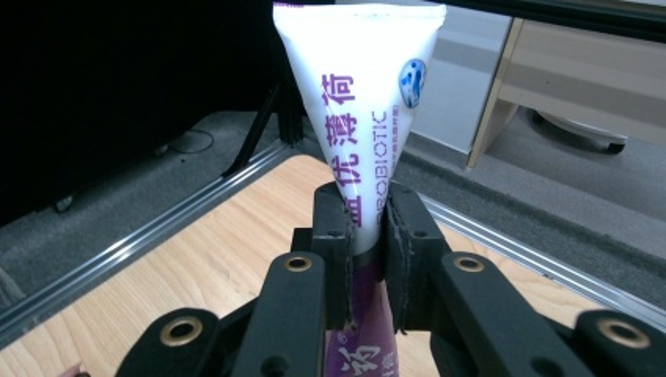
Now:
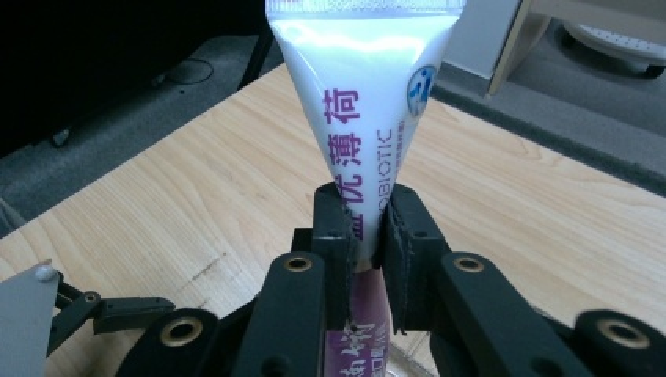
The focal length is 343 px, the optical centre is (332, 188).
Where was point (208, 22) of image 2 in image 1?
[211, 99]
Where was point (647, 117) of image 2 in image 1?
[613, 190]
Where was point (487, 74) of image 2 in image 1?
[466, 149]
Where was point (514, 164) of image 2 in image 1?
hidden
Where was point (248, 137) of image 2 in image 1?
[244, 237]
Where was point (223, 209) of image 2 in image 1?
[220, 306]
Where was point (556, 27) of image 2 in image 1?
[526, 108]
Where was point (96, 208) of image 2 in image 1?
[112, 303]
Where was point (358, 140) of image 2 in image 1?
moved
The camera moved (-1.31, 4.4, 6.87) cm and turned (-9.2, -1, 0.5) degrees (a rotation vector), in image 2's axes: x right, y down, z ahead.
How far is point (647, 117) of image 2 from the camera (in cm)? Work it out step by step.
Same point in image 1: (613, 190)
Lens distortion: small
Without the rotation = (613, 190) rotated by (9.2, 1, -0.5) degrees = (627, 132)
Parallax in x = 627 - 647 = -20 px
Pixels from centre = 627 - 332 = 295 px
Depth = (focal length * move right - pixels from centre * move ahead) / parallax = (343 * (-1.31) - 295 * 6.87) / (-20) = (-449.33 - 2026.65) / (-20) = -2475.98 / (-20) = 123.8 cm
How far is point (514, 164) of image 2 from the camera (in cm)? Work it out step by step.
Same point in image 1: hidden, so can't triangulate
Depth ~ 30.9 cm
